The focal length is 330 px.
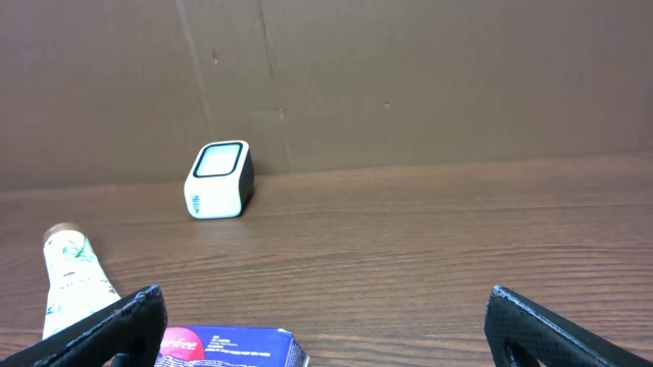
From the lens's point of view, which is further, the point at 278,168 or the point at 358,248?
the point at 278,168

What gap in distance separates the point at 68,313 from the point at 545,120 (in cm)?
70.4

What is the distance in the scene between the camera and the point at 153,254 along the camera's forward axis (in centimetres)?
45.2

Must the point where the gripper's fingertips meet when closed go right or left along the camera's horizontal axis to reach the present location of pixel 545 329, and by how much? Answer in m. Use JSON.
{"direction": "right", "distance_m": 0.047}

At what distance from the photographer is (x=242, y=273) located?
15.42 inches

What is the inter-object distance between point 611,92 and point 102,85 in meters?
0.890

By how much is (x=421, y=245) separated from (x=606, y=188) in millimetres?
294

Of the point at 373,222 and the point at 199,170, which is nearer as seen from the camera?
the point at 373,222

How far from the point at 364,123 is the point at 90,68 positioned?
1.741 feet

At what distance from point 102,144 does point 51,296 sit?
430 mm

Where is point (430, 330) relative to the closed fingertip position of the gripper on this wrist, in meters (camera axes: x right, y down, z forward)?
(0.094, 0.096, 0.194)

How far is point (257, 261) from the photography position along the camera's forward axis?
1.340 ft

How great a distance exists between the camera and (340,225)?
0.460 m

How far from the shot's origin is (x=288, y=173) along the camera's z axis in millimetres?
646

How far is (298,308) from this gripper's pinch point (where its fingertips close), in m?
0.254

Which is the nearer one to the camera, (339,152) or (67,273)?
(67,273)

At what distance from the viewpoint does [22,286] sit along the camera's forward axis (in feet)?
1.382

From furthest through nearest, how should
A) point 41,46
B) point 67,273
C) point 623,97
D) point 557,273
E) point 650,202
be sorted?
point 41,46, point 623,97, point 650,202, point 67,273, point 557,273

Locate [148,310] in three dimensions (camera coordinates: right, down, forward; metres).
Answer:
(-0.046, 0.034, 0.087)

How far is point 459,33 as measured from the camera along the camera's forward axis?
51.1 cm

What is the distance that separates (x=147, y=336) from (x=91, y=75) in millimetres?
718

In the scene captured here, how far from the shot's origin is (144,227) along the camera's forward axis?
521 millimetres

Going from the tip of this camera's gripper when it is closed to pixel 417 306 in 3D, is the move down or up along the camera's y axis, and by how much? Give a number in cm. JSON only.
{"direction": "down", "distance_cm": 8.4}

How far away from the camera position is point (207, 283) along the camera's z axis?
382 millimetres

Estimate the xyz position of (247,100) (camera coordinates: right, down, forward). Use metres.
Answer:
(-0.139, -0.150, 0.606)

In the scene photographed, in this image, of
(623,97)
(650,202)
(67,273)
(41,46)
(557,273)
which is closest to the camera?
(557,273)

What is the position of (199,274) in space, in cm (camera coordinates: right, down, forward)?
(-15.0, 11.3, 40.0)
